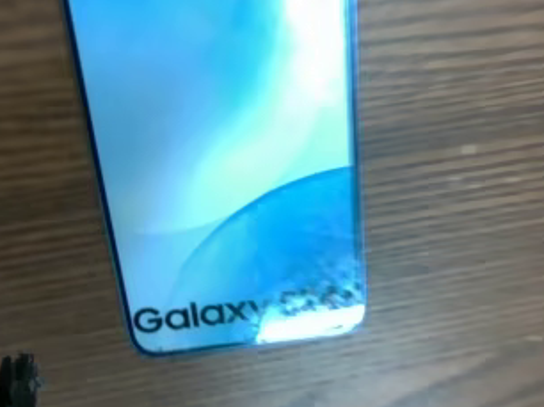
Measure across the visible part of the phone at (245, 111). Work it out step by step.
Real size ≈ 7.5 cm
Endpoints: (87, 117), (353, 107)
Apparent size = √((353 − 87)² + (117 − 107)²) = 266 px
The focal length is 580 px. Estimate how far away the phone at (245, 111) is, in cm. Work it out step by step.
Distance from the camera = focal length × real size / apparent size = 580 × 7.5 / 266 = 16.4 cm
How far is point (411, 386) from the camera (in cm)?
21.4
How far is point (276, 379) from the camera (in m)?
0.20
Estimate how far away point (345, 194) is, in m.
0.18
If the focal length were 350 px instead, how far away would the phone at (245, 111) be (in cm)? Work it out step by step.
Distance from the camera = focal length × real size / apparent size = 350 × 7.5 / 266 = 9.9 cm
